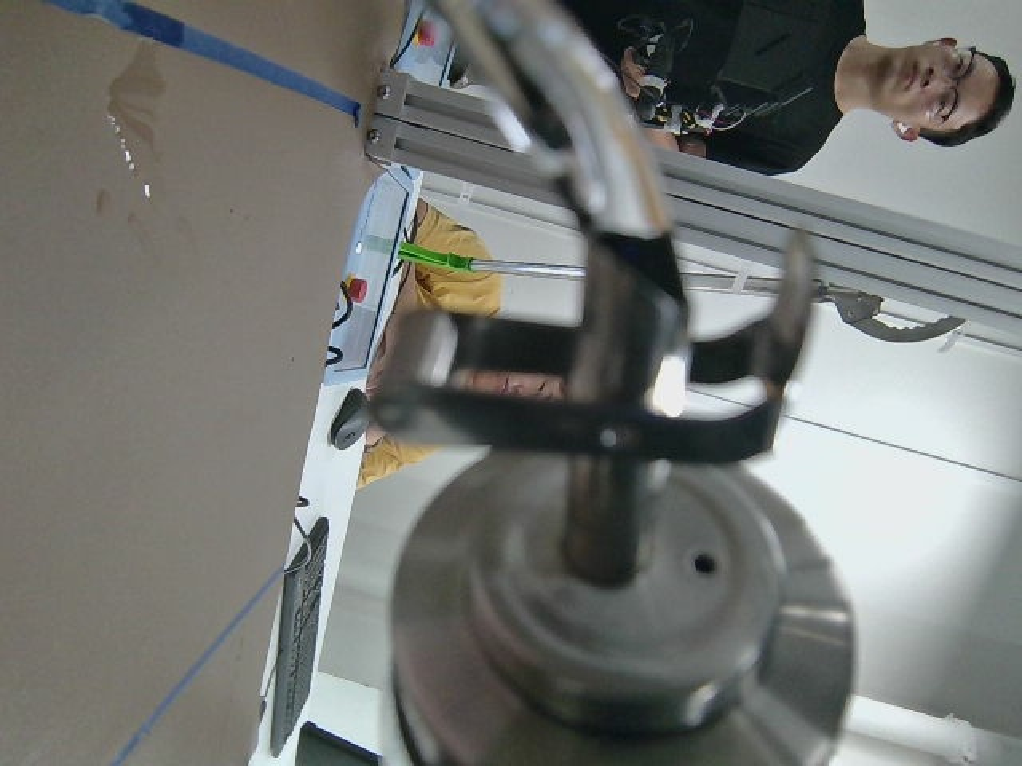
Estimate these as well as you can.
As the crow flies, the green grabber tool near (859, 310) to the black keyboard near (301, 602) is 896 millimeters.
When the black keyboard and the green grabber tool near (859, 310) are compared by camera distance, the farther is the black keyboard.
